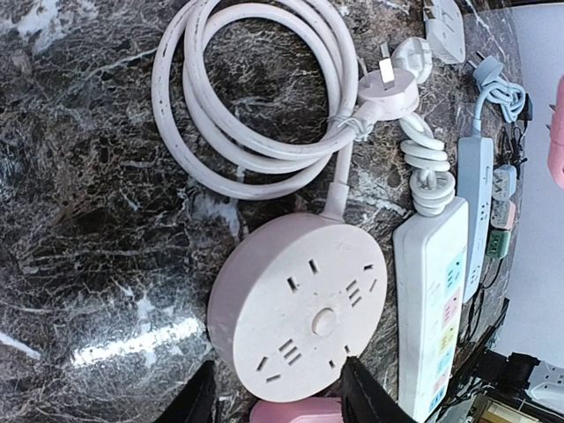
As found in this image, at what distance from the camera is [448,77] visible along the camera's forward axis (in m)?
0.23

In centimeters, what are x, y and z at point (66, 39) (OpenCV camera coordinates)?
(-8.0, -6.7, 8.4)

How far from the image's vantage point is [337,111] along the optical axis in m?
0.15

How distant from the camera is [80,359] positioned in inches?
4.19

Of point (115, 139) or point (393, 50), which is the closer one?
point (115, 139)

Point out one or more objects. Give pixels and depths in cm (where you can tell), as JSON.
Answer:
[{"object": "coiled pink-white cable", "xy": [231, 117]}, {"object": "round pink socket", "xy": [295, 308], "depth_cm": 13.0}]

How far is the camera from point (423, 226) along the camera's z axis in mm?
196

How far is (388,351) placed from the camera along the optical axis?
0.24 metres

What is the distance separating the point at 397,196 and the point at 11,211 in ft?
0.74

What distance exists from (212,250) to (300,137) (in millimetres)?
71

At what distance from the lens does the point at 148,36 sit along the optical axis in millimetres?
102

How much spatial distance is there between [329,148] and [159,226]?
8.3 cm

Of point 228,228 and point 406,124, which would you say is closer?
point 228,228

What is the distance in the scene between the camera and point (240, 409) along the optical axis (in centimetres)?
16.1

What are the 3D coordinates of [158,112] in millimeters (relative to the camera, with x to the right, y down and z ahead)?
(-44, -38, 106)

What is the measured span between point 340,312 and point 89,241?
12.2cm

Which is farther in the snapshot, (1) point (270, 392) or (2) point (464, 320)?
(2) point (464, 320)

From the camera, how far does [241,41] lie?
0.12m
